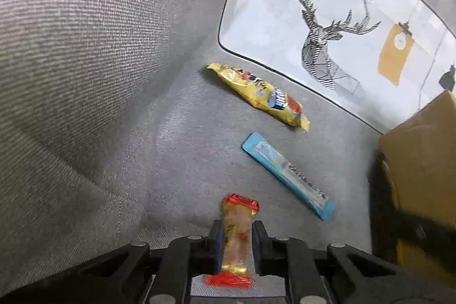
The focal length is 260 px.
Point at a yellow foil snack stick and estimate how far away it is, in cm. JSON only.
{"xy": [259, 92], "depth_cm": 25.1}
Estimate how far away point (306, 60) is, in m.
0.341
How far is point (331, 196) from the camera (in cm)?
25.5
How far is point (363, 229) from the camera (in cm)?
25.6
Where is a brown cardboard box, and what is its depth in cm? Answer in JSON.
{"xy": [446, 174], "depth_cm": 21.5}
